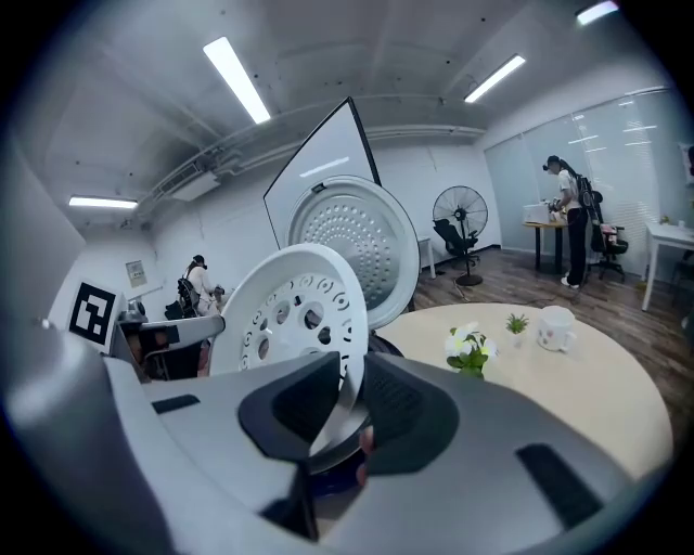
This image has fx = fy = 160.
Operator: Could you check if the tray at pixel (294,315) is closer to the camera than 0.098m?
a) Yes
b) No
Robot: b) No
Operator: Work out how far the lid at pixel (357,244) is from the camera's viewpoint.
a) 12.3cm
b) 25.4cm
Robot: b) 25.4cm
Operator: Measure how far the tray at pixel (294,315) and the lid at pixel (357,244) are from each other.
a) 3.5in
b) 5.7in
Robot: b) 5.7in
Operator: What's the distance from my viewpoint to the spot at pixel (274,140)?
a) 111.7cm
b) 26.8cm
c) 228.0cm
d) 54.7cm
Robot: c) 228.0cm
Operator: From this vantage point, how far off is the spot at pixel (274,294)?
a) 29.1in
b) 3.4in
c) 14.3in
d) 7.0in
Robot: d) 7.0in
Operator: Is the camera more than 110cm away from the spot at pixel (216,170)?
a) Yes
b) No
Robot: a) Yes
